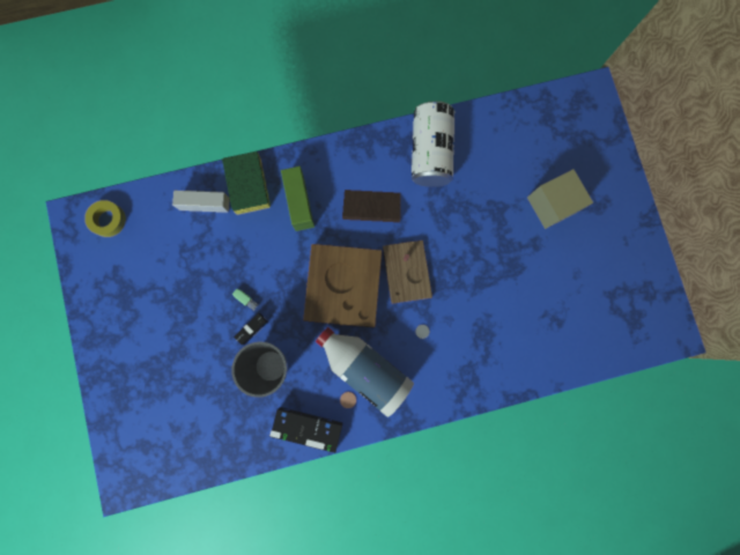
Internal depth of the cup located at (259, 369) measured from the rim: 8.9 centimeters
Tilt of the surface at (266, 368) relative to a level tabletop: 0°
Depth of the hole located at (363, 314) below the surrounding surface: 0.4 centimeters
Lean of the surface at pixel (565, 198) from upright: 90°
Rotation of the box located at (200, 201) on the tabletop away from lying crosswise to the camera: 2°
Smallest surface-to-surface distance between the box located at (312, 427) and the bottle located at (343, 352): 5.3 centimeters
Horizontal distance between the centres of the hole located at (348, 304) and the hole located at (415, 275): 11.7 centimeters
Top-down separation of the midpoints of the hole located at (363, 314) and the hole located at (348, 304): 2.9 centimeters
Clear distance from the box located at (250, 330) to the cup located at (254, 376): 2.4 centimeters
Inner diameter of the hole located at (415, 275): 2.8 centimeters
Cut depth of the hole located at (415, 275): 0.5 centimeters
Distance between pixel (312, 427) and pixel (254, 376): 11.8 centimeters
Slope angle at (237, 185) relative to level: 0°
